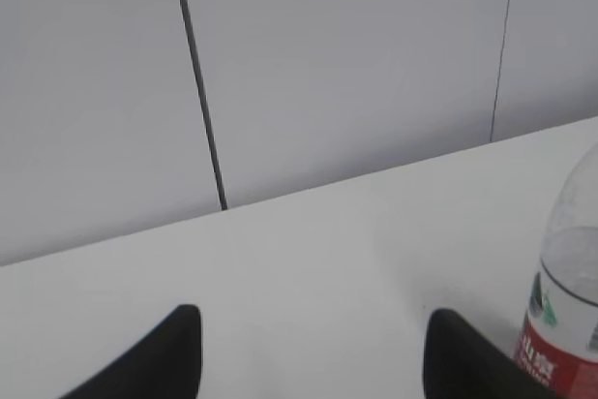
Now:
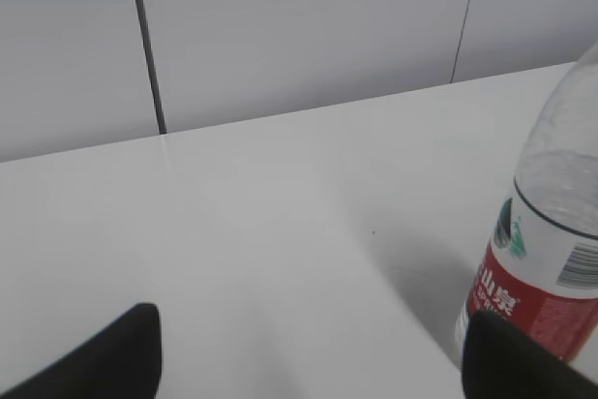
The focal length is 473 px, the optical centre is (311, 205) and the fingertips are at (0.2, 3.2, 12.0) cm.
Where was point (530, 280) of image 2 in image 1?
[564, 347]
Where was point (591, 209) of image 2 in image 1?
out of view
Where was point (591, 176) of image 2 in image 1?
out of view
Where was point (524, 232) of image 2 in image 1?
[553, 304]
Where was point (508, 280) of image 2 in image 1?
[544, 346]
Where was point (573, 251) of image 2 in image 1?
out of view
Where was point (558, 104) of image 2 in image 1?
[575, 188]
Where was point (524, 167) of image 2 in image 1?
[548, 245]
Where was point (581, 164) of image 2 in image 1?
out of view
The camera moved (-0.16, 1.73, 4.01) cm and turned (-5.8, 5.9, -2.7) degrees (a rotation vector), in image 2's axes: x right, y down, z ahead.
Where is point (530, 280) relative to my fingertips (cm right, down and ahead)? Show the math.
Match in image 1: (564, 347)
Lens distortion: small
Without the rotation = (564, 347) rotated by (5.8, -5.9, 2.7) degrees = (494, 301)
Parallax in x = 494 − 530 = -36 px
Pixels from centre = 494 − 311 = 183 px
Depth = (focal length × move right − pixels from centre × move ahead) / parallax = (473 × (-0.16) − 183 × 4.01) / (-36) = (-75.68 − 733.83) / (-36) = -809.51 / (-36) = 22.5 cm
Right of the camera = (x − centre x) × depth / focal length = (530 − 311) × 22.5 / 473 = 10.4 cm
Down from the camera = (y − centre y) × depth / focal length = (280 − 205) × 22.5 / 473 = 3.6 cm
From the fingertips = (right, down, depth) − fingertips = (10.4, 3.6, 22.5) − (0.2, 3.2, 12.0) = (10.2, 0.4, 10.5) cm
Between the fingers? no
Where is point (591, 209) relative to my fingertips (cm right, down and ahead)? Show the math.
Match in image 1: out of view, so can't triangulate
Estimated depth ≈ 19.7 cm
Right of the camera ≈ 11.5 cm
Down from the camera ≈ 0.2 cm
From the fingertips = (right, down, depth) − fingertips = (11.5, 0.2, 19.7) − (0.2, 3.2, 12.0) = (11.3, -3.0, 7.7) cm
Between the fingers? no
